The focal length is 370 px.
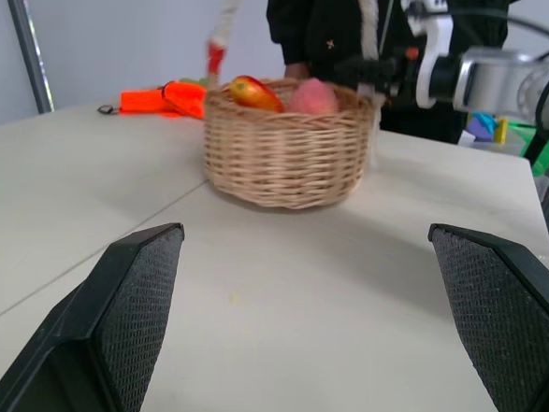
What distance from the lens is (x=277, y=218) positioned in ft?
1.311

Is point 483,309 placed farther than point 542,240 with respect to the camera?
No

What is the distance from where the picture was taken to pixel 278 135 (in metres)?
0.357

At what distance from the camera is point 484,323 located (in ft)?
0.254

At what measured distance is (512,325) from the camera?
6.8 centimetres

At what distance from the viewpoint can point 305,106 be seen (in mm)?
425

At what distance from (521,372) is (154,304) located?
0.237 ft

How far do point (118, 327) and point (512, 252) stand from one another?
7.7cm

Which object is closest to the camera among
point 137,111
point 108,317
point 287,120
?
point 108,317

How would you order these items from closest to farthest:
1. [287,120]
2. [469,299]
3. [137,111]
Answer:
[469,299] < [287,120] < [137,111]

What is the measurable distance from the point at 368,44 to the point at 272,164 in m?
0.181

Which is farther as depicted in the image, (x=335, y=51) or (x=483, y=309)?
(x=335, y=51)

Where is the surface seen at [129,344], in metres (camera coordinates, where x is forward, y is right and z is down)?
(0.067, -0.027, 0.026)

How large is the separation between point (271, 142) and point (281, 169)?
0.029 meters

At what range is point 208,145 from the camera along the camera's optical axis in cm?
41.3

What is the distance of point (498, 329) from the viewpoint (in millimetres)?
73

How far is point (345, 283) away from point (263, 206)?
13.3 centimetres

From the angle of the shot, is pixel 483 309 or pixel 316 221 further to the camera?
pixel 316 221

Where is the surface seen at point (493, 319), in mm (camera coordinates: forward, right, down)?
(74, 45, 23)

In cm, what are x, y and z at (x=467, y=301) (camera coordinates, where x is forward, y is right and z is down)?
(8.5, 4.5, 2.2)

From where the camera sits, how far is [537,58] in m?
0.336

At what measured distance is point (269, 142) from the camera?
361mm
